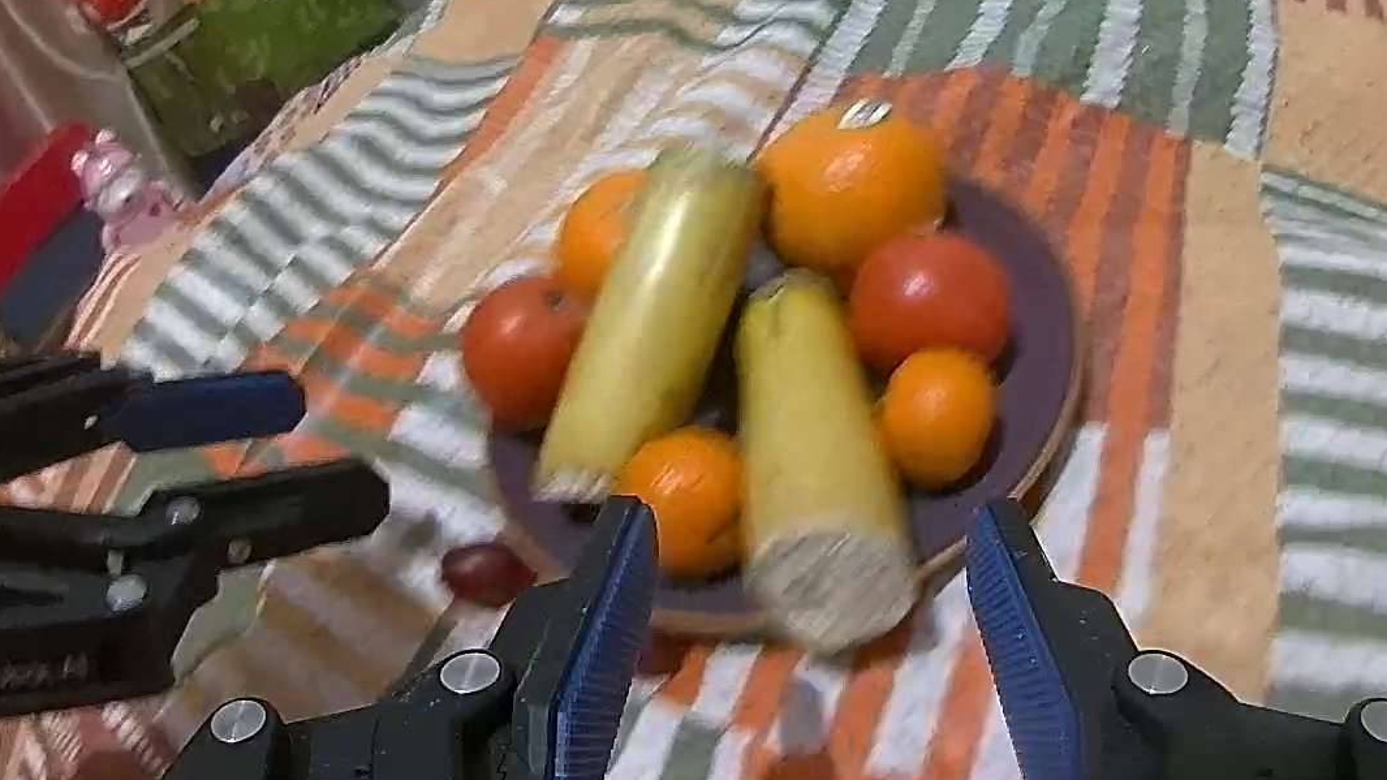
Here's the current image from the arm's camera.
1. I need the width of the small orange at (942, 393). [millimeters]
around 29 millimeters
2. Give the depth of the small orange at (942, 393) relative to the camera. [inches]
around 7.7 inches
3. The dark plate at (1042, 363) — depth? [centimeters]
around 21.9 centimeters
